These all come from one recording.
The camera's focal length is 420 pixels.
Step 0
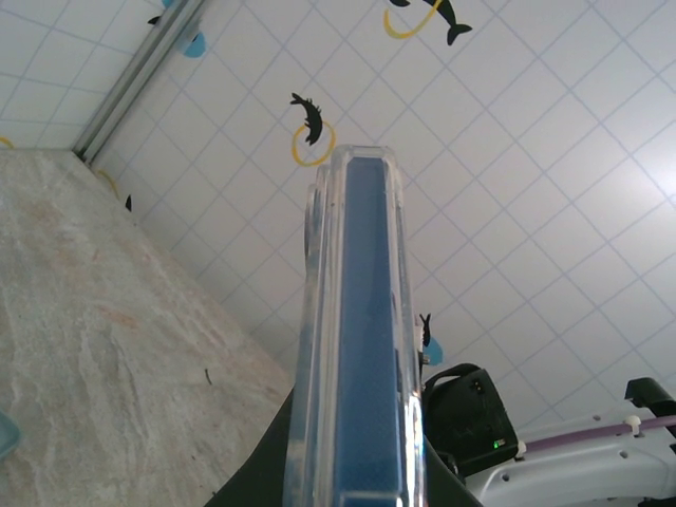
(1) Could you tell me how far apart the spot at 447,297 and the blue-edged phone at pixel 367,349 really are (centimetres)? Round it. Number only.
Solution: 67
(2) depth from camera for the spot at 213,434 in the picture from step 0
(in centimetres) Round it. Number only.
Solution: 51
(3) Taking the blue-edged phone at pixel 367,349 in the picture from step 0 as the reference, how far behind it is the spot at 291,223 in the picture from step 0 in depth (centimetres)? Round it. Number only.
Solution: 66
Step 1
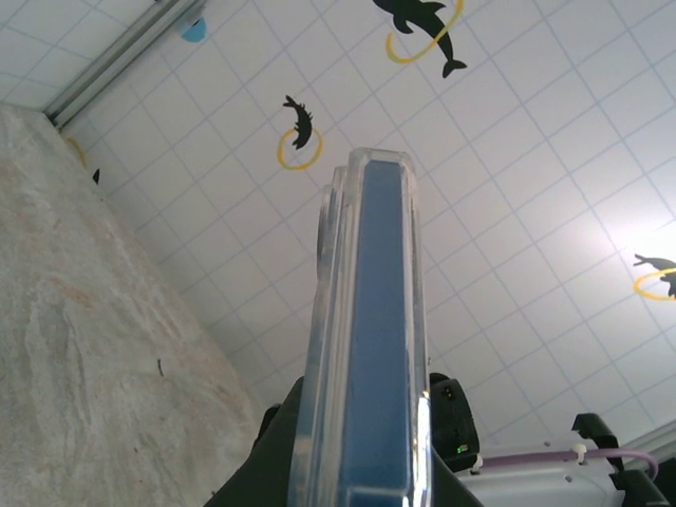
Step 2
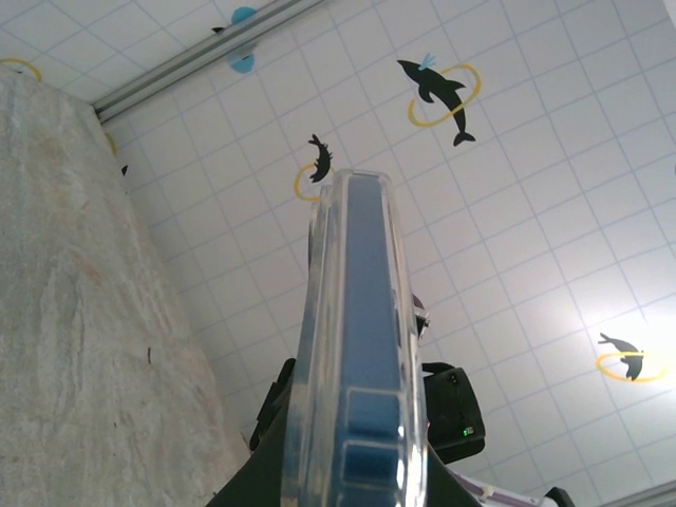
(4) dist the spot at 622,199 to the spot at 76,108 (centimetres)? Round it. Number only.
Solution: 92
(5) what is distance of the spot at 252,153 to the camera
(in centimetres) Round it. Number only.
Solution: 76
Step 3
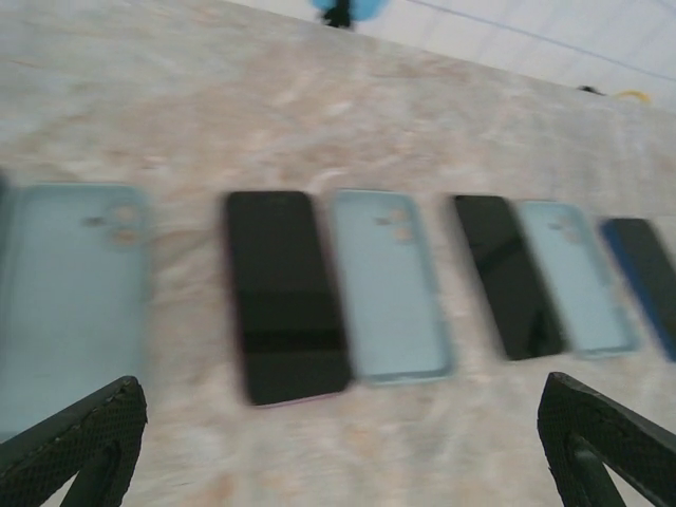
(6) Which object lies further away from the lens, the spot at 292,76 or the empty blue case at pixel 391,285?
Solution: spot at 292,76
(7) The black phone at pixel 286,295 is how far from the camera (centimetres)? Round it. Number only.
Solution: 27
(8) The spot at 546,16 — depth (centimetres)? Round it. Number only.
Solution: 48
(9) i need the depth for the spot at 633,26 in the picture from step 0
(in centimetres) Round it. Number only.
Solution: 56
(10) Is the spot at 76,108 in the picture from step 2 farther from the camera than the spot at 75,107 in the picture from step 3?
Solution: yep
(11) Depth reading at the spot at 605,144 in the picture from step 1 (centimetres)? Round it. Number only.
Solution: 63
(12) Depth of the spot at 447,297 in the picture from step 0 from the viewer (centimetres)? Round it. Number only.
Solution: 70
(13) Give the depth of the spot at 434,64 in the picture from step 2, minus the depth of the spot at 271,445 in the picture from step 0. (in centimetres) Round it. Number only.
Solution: 65
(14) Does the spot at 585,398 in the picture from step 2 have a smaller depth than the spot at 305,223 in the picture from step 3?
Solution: nope
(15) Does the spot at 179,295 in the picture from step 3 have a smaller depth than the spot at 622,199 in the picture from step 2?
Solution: yep
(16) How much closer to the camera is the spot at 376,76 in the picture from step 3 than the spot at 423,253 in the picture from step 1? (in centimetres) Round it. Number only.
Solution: 27
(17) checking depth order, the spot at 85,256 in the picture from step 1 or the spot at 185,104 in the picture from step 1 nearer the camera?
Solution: spot at 85,256 in the picture from step 1
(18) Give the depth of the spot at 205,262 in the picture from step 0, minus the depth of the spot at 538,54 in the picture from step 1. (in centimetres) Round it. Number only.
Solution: 15
